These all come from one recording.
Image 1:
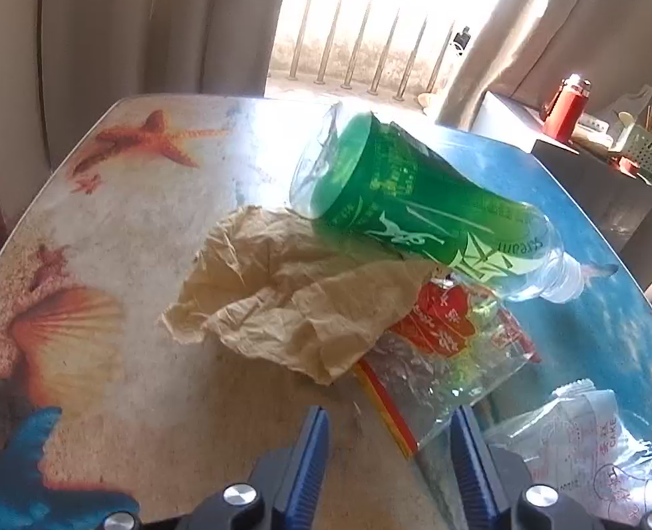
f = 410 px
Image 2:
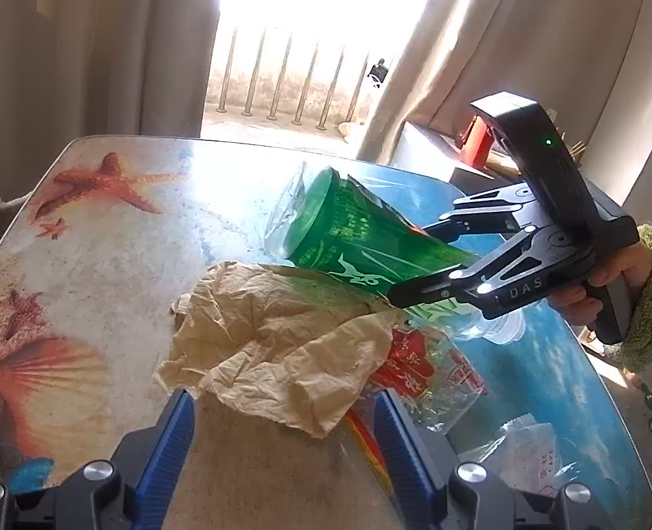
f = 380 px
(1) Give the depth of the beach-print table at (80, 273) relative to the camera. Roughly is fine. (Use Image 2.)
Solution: About 242 mm from the camera.
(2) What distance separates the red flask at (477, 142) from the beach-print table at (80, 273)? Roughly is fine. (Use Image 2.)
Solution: Approximately 1027 mm.
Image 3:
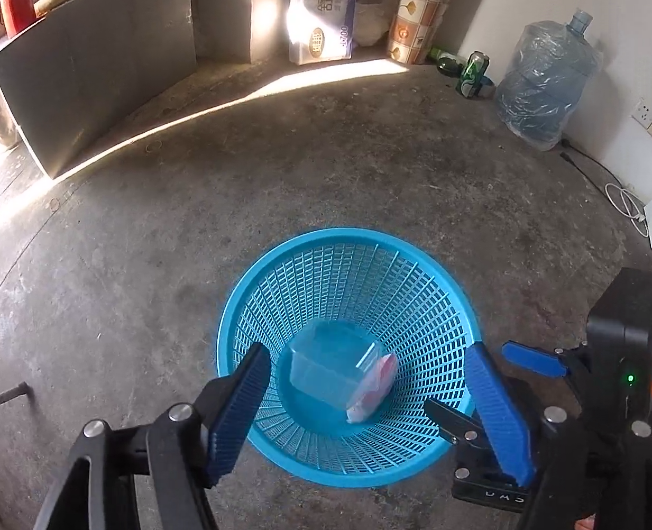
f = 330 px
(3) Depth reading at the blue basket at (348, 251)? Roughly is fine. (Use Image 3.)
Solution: It's 345 mm away.
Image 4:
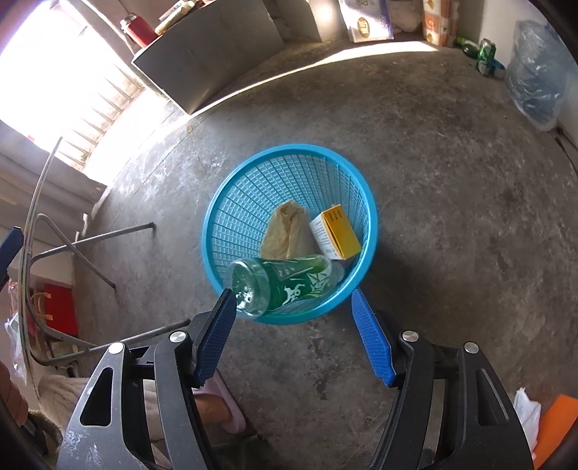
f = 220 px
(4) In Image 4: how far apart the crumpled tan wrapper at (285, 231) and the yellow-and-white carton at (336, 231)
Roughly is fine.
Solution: approx 116 mm
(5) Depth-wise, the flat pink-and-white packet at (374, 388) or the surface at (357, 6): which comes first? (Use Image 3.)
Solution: The flat pink-and-white packet at (374, 388) sits closer.
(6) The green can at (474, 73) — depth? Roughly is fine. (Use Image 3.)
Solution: 793 mm, roughly.
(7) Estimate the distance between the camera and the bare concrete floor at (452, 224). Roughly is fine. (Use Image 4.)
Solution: 396 mm from the camera.
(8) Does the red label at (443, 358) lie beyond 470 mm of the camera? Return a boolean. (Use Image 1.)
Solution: False
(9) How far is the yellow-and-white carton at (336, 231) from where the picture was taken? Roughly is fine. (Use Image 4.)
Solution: Its depth is about 282 mm.
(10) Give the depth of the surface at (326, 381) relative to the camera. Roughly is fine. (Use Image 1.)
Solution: Looks like 173 mm.
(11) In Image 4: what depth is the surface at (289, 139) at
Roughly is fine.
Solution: I'd say 577 mm.
